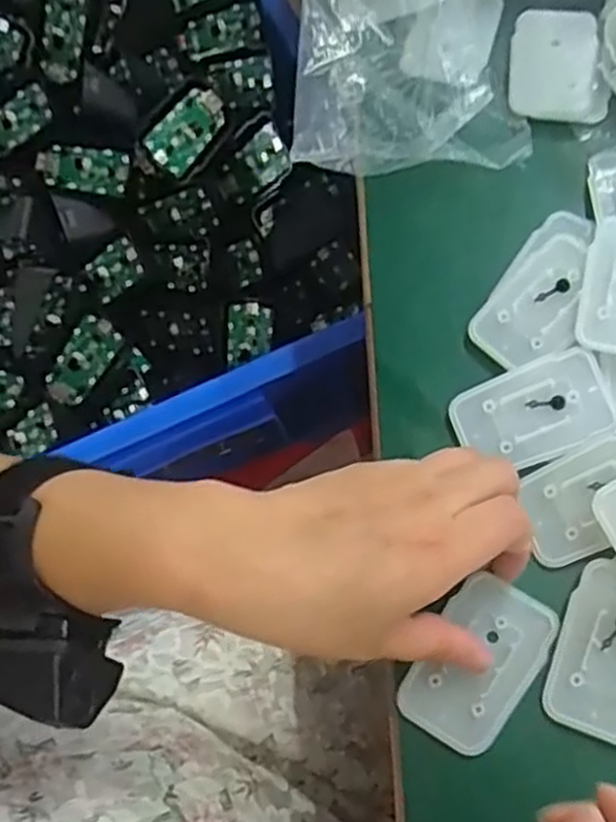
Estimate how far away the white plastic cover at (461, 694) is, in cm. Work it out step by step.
Edge pixels: (522, 591), (431, 737)
Real span ≈ 7.1 cm
Span in pixels = √((522 - 431)² + (737 - 591)²) = 172 px
Focal length ≈ 780 px
Depth = focal length · real span / span in pixels = 780 · 7.1 / 172 = 32.2 cm
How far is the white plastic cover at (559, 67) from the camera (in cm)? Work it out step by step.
Edge pixels: (559, 11), (559, 122)
Real span ≈ 5.8 cm
Span in pixels = 122 - 11 = 111 px
Depth = focal length · real span / span in pixels = 780 · 5.8 / 111 = 40.8 cm
